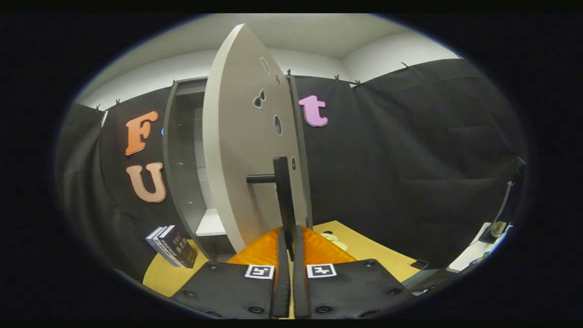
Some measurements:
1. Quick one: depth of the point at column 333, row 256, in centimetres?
7.8 cm
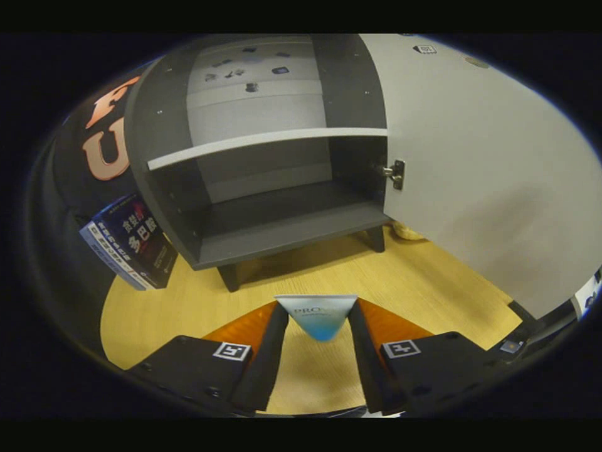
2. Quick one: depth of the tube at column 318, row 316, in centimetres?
13.8 cm
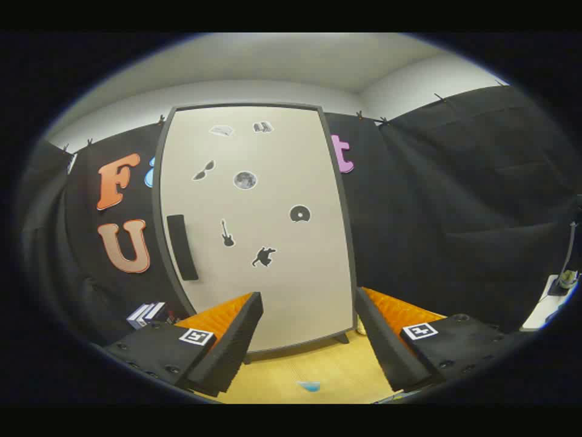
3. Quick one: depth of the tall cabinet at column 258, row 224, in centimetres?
37.2 cm
